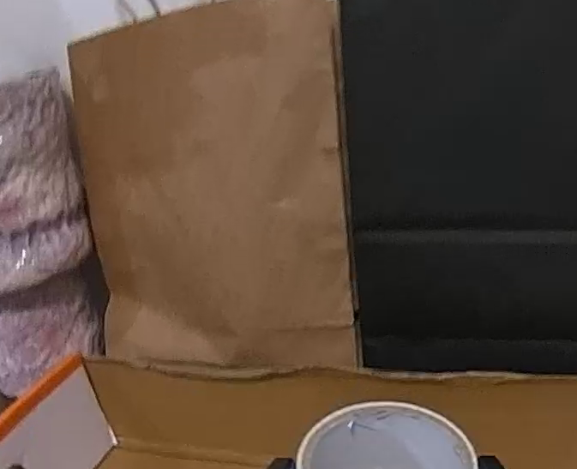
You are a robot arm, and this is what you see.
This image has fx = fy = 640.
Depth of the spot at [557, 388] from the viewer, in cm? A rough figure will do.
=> 29 centimetres from the camera.
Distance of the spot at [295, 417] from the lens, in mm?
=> Approximately 343 millimetres.
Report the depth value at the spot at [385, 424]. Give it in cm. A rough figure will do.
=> About 14 centimetres.
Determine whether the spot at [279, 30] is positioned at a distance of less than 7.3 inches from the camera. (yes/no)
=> No.
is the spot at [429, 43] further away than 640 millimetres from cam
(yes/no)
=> No.
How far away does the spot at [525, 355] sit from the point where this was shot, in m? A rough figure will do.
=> It's roughly 0.34 metres from the lens.
